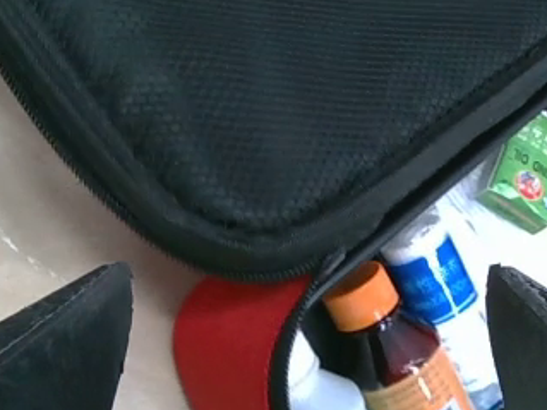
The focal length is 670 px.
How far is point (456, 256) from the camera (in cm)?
29.7
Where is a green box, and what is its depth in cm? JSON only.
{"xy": [522, 191], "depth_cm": 30.9}
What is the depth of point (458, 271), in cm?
29.6
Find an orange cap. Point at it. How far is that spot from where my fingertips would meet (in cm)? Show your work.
Where the fingertips would meet: pixel (306, 280), depth ~ 14.8 cm
Orange cap: pixel (364, 297), depth ~ 26.5 cm
Ahead = object depth - fingertip depth = 26.5 - 14.8 = 11.7 cm
Right of the fingertips ~ 1.6 cm
Down from the fingertips ~ 2.6 cm
Distance = sqrt(ahead**2 + right**2 + down**2) = sqrt(11.7**2 + 1.6**2 + 2.6**2) = 12.1 cm
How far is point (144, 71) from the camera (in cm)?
19.3
